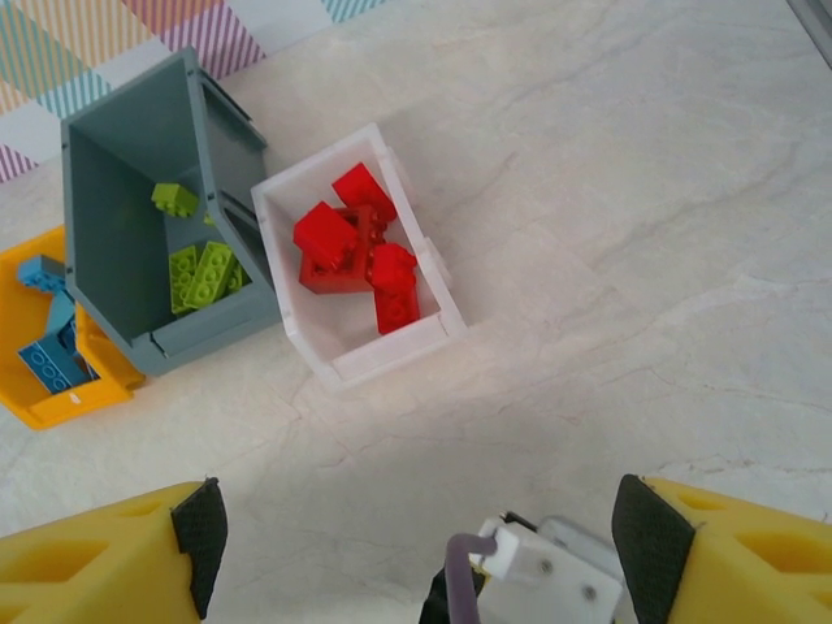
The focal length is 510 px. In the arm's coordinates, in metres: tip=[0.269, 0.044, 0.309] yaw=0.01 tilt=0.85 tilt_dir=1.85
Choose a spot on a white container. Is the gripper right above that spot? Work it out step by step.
White container: at (330, 328)
Spot straight below the gripper: (540, 500)
Gap right in the picture ≈ -0.163 m
Gap up in the picture ≈ 0.144 m
Picture right, in the arm's axes = (cos(yaw), sin(yaw)) = (cos(0.01), sin(0.01)) = (1.000, 0.010)
Picture up, in the arm's axes = (-sin(yaw), cos(yaw)) = (-0.010, 1.000)
Move = gap right × picture right + gap up × picture up = -0.163 × (1.000, 0.010) + 0.144 × (-0.010, 1.000) = (-0.164, 0.142) m
Target = tip + move = (0.269, 0.044) + (-0.164, 0.142) = (0.105, 0.186) m
Distance to move = √((-0.164)² + 0.142²) = 0.217 m
Lined up (within 0.02 m)? 0.217 ≥ 0.02, so no
